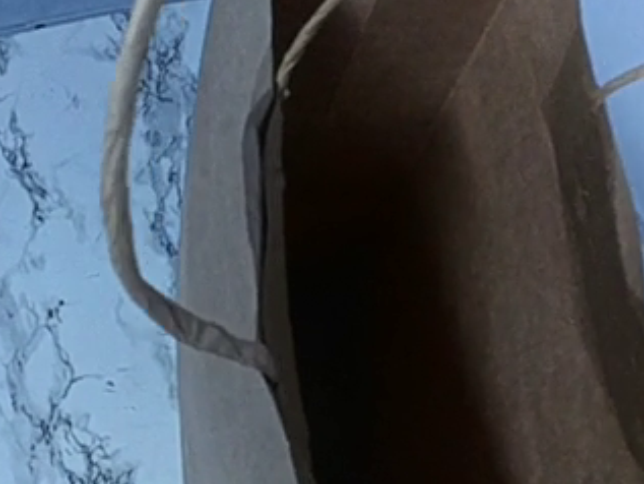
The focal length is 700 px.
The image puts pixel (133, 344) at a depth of 434 mm.
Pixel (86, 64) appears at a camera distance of 536 mm.
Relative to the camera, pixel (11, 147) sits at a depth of 481 mm.
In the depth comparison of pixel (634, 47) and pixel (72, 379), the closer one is pixel (72, 379).
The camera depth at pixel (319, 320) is 418 mm.
